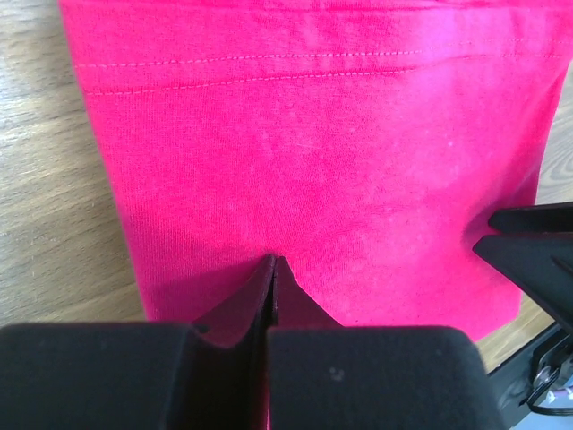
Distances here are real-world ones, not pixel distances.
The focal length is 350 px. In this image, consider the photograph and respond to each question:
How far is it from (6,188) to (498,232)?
0.823 ft

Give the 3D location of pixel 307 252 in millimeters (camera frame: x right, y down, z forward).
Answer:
(8, 15, 155)

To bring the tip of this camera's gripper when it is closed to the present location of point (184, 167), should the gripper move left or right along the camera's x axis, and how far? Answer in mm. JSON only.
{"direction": "left", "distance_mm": 29}

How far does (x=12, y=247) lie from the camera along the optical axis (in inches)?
4.22

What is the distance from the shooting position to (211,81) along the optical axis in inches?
4.55

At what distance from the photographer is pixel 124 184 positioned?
0.112m

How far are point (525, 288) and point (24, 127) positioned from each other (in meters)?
0.228

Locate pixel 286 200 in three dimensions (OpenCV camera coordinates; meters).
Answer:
(-0.001, -0.008, 0.142)

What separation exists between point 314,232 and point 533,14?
162mm

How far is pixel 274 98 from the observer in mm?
128

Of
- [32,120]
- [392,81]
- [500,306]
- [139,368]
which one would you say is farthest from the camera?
[500,306]

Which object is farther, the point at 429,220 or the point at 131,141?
the point at 429,220

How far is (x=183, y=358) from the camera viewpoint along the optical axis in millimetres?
36

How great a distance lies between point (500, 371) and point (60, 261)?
1.254 ft

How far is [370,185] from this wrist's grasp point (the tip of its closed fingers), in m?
0.057

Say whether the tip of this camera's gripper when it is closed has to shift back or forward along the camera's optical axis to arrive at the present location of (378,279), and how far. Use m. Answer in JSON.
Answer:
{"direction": "forward", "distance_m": 0.033}

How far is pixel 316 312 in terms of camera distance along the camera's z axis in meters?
0.086

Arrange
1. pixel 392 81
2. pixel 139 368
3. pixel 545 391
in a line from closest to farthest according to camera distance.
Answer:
pixel 139 368 → pixel 392 81 → pixel 545 391

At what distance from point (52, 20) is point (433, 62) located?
0.146m

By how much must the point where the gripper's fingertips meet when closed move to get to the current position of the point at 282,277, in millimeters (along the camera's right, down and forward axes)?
(4, 0, -34)

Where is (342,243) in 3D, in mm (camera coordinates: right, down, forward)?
(25, 11, 164)

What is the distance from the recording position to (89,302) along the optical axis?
0.408 ft

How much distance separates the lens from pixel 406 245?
7.29 inches

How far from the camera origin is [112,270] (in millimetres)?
125

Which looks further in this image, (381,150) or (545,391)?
(545,391)

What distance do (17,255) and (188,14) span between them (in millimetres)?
92

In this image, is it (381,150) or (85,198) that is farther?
(381,150)
